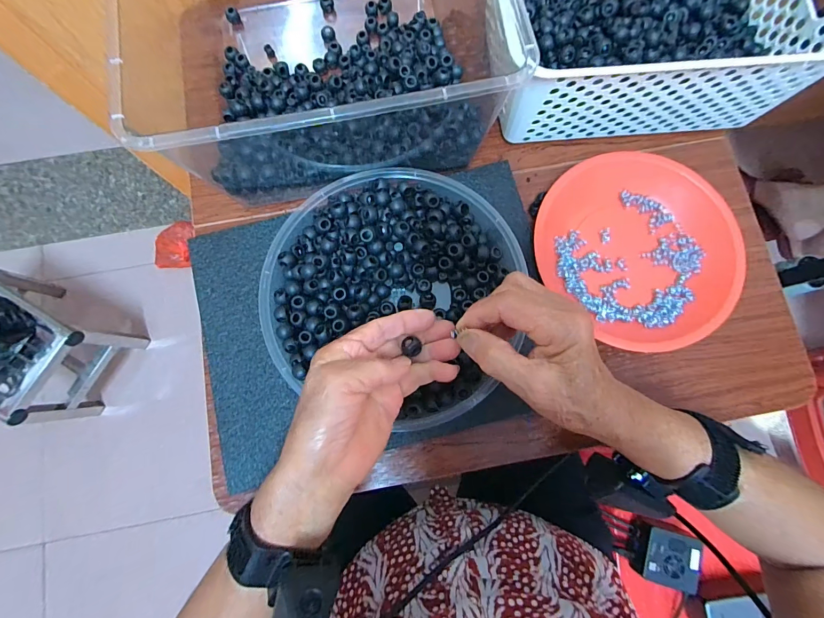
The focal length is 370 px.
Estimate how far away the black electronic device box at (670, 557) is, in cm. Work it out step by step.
Edges: (628, 546), (700, 572)
Physical size: about 11.2 cm
Apparent size = sqrt((700 - 628)^2 + (572 - 546)^2) = 77 px
Depth = focal length * physical size / apparent size = 370 * 11.2 / 77 = 53.8 cm
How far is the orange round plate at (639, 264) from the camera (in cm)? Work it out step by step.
Edges: (533, 251), (746, 251)
Physical size: about 21.2 cm
Apparent size = 746 - 533 = 213 px
Depth = focal length * physical size / apparent size = 370 * 21.2 / 213 = 36.8 cm
